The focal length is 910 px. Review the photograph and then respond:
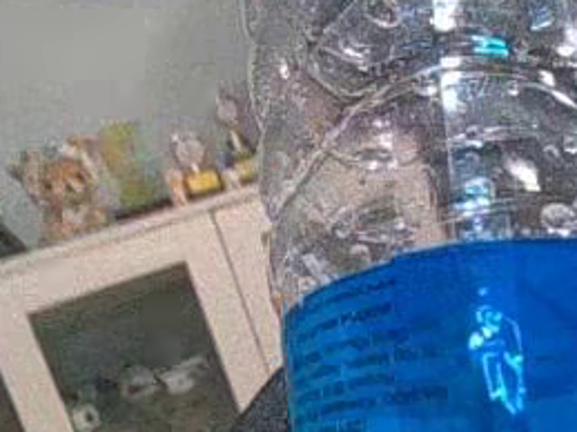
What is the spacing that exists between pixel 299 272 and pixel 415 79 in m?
0.02

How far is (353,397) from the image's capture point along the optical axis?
2.80 inches

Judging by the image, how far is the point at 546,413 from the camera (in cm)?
6.4

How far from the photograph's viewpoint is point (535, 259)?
2.70 inches

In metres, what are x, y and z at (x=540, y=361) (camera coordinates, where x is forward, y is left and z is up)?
(0.065, -0.019, -0.011)

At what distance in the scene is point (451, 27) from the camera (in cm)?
8.4

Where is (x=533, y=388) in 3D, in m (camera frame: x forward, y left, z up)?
(0.065, -0.018, -0.013)

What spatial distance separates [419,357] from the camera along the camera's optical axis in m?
0.07

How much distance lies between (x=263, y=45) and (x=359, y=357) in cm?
4.1

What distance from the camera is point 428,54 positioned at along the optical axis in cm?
8.3

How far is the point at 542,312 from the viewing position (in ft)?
0.22

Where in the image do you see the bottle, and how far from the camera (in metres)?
[497, 375], 0.066 metres

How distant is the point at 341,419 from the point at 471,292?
0.048 feet

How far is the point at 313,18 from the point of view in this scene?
3.63 inches
